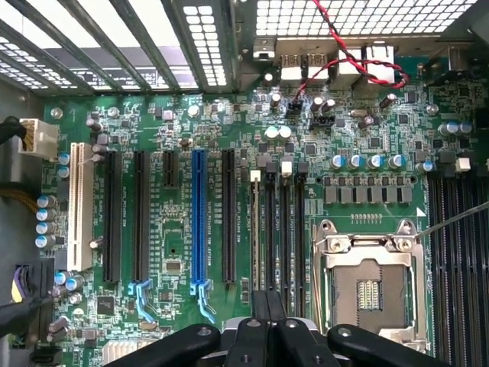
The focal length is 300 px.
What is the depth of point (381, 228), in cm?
21.0
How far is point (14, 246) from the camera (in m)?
0.198
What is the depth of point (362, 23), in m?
0.169
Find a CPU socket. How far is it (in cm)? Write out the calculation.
Position in the image: (370, 287)
Endpoints: (313, 285), (424, 285)
Apparent size = 424 − 313 = 111 px
Actual size ≈ 7.7 cm
Depth = focal length × actual size ÷ apparent size = 300 × 7.7 ÷ 111 = 20.8 cm
